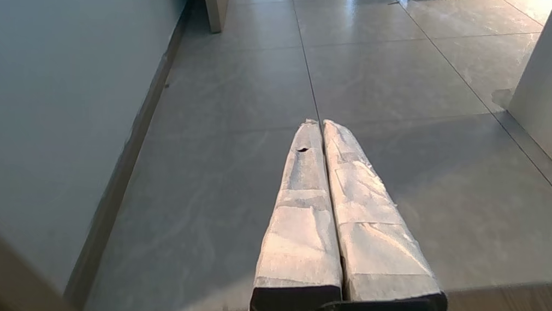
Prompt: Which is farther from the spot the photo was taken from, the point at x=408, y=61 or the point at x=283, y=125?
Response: The point at x=408, y=61 is deeper.

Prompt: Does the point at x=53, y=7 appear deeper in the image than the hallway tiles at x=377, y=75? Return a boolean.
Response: False

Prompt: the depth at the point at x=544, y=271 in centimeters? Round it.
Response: 79cm.

